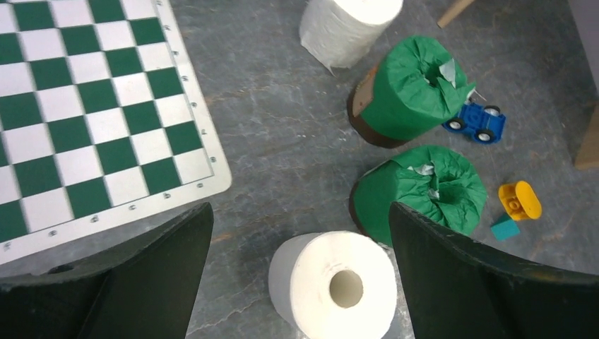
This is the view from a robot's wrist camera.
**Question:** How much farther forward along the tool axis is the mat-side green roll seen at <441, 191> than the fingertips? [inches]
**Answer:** 4.9

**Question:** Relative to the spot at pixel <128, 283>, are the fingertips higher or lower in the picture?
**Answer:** higher

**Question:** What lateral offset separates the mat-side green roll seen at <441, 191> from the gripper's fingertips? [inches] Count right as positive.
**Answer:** 6.3

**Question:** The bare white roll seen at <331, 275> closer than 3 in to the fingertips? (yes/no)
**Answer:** no

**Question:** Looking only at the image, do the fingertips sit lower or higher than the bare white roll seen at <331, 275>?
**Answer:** higher

